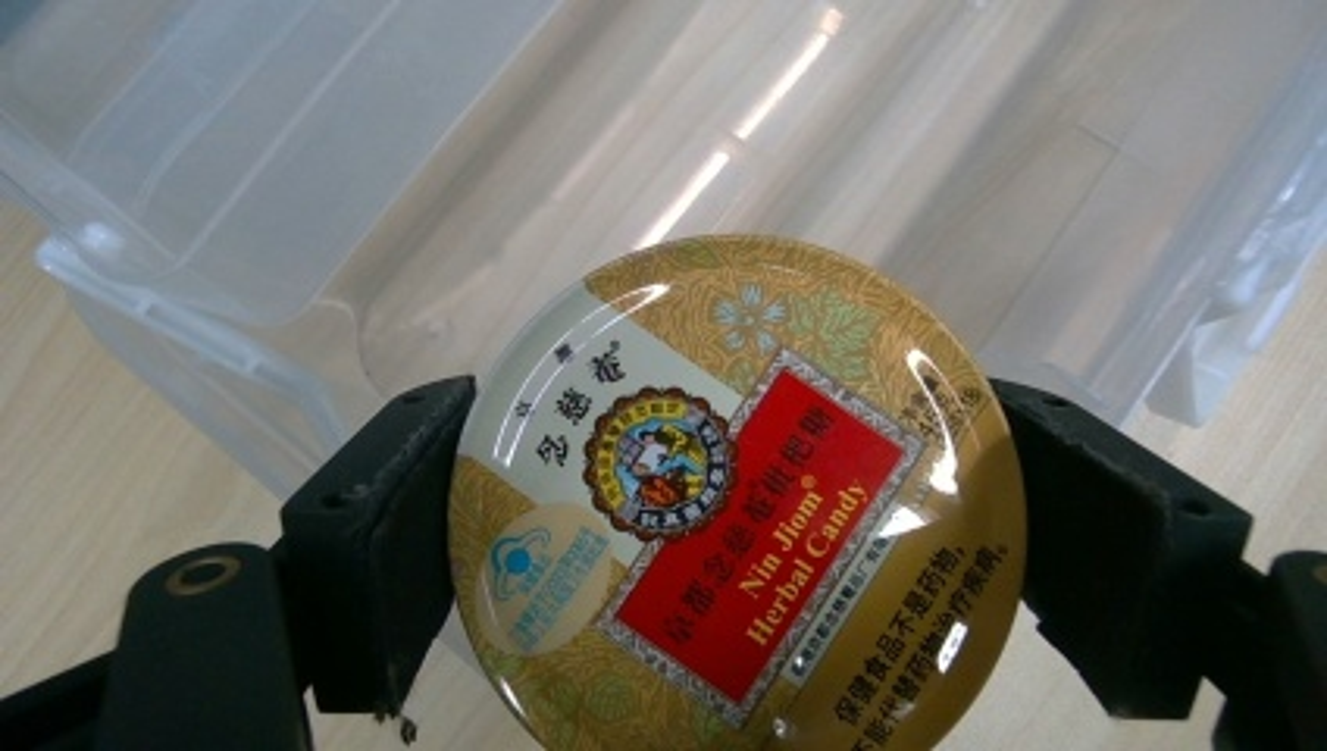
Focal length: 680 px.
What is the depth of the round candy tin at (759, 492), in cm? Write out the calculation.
Actual size ≈ 6.7 cm
Edges: (452, 492), (1021, 492)
Size in pixels = 1021 - 452 = 569 px
Depth = focal length × actual size / size in pixels = 680 × 6.7 / 569 = 8.0 cm
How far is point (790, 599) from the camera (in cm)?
7.7
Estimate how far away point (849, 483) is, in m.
0.077
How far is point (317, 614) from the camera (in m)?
0.067
